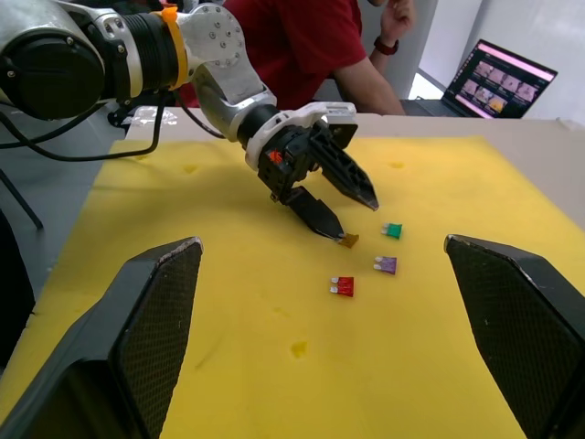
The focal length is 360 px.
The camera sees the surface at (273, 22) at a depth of 81.3 cm.
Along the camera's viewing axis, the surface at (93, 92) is 24.5 cm out.
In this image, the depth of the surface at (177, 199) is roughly 35.0 cm.
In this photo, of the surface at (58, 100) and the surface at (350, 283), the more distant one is the surface at (350, 283).
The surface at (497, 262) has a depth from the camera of 7.9 cm.
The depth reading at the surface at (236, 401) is 21.2 cm.
